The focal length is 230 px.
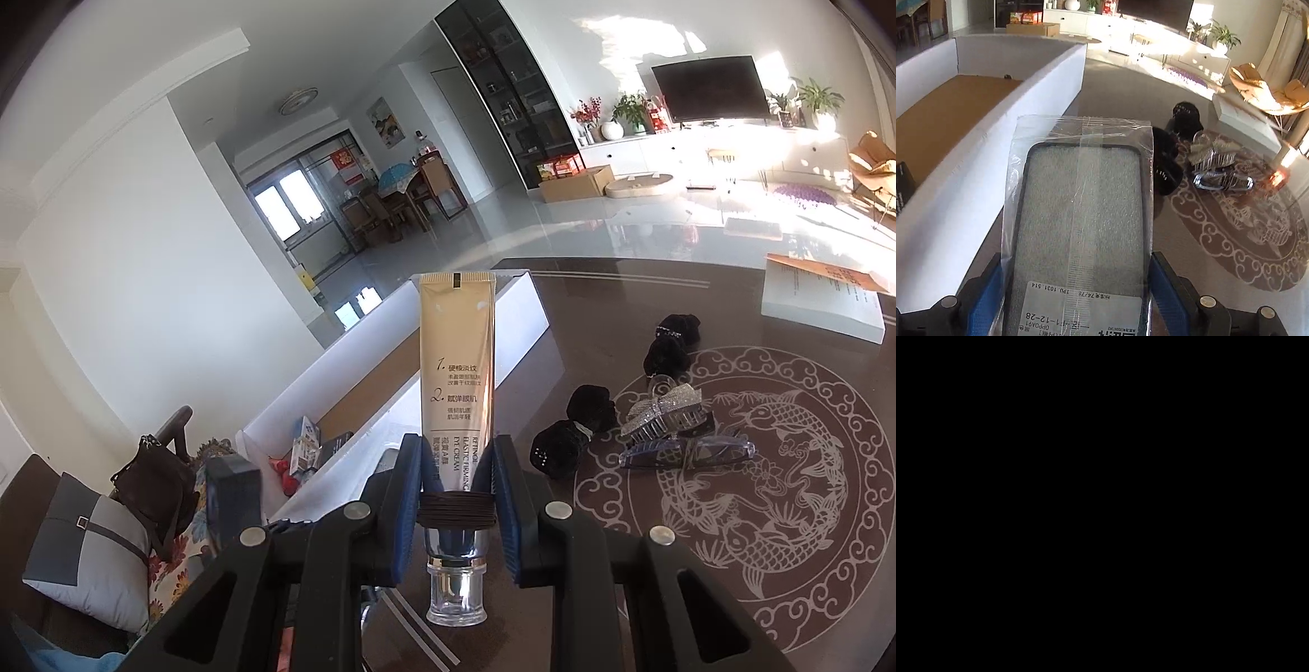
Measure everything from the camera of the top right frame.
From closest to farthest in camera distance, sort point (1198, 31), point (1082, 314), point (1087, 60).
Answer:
1. point (1082, 314)
2. point (1087, 60)
3. point (1198, 31)

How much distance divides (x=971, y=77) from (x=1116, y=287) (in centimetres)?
53.5

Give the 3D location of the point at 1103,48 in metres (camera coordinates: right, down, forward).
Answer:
(0.048, -1.515, 2.591)

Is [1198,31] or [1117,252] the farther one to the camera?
[1198,31]

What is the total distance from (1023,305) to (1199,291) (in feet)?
0.619

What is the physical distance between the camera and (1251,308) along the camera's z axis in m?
0.190

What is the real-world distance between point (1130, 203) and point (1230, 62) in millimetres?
3071

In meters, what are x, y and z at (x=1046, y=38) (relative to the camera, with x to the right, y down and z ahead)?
(-0.100, -0.257, 0.383)

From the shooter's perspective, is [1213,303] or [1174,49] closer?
[1213,303]

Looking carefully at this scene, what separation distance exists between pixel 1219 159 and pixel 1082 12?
2978 mm

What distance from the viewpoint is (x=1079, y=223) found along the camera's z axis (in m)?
0.124

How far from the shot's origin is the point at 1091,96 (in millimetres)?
436

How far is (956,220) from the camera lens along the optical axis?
0.447 ft

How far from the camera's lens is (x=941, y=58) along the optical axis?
366 mm

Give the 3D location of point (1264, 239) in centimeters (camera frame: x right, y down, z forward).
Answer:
(25.1, 9.7, 26.8)

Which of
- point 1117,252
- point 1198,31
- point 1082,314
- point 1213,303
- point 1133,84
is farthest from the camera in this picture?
point 1198,31

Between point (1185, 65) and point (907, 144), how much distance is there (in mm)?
2968

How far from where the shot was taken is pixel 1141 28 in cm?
243.7

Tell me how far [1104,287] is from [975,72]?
538 mm

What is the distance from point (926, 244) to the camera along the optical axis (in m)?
0.103

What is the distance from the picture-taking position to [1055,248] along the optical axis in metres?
0.114

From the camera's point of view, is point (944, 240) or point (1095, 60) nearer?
point (944, 240)

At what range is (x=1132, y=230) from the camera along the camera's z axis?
123mm
